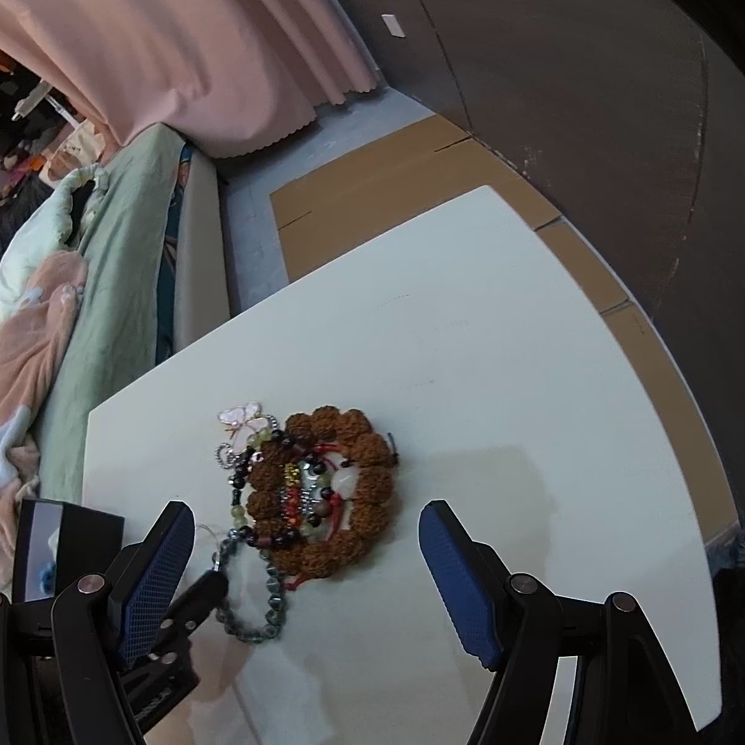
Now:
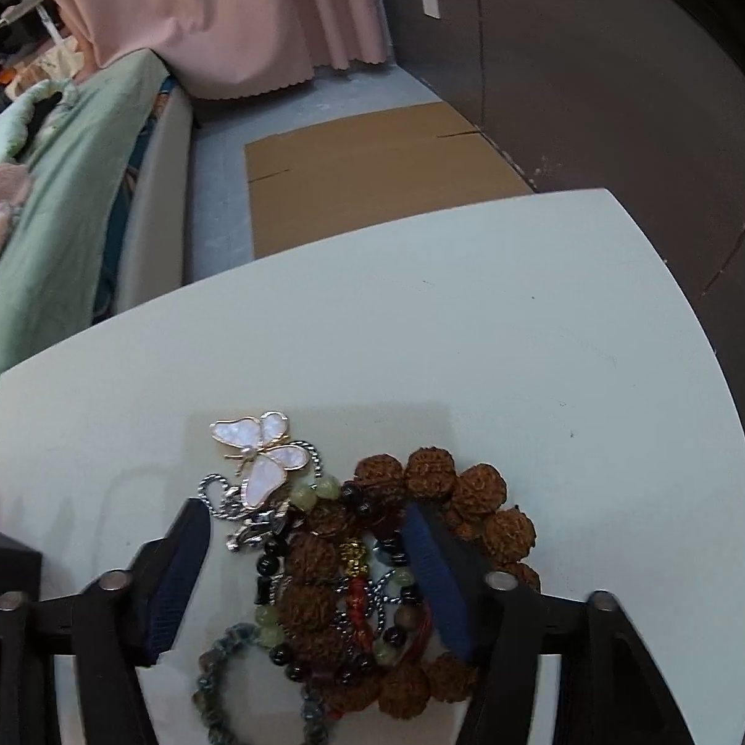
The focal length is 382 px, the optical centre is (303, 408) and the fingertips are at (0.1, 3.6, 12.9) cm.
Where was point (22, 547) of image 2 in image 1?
[111, 515]
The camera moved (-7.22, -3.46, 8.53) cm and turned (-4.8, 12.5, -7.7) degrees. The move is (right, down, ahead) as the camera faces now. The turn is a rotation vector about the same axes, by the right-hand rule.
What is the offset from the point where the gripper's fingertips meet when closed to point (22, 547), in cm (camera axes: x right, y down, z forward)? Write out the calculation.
Match in image 1: (111, 515)
Lens distortion: too large to triangulate
Depth by eye ~ 15.4 cm
Right of the camera ~ -15.2 cm
Down from the camera ~ 7.5 cm
From the fingertips = (right, down, depth) - fingertips = (-15.2, 7.5, 15.4) - (0.1, 3.6, 12.9) = (-15.3, 3.9, 2.5) cm
Between the fingers? no
